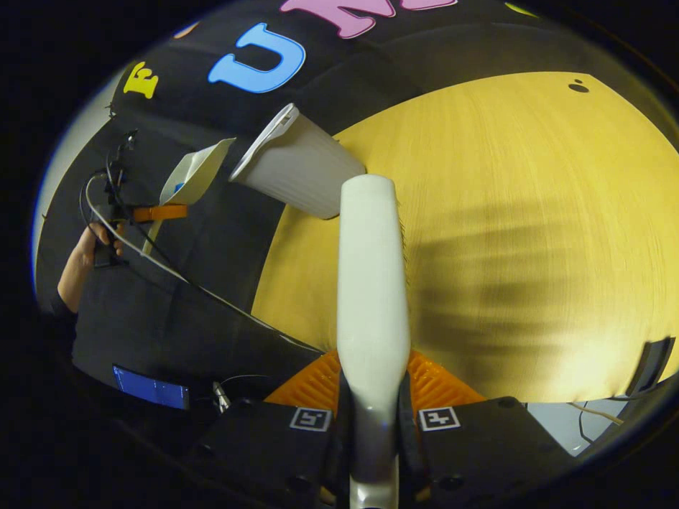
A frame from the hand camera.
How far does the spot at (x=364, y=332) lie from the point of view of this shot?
10.3 cm.

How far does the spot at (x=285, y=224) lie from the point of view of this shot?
73.1 cm.

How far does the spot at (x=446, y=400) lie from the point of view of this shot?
7.2 cm.

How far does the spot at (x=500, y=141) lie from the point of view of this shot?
27.5 cm.

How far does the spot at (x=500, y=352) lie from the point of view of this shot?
19.3 cm.

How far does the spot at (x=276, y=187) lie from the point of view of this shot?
41.2 cm.

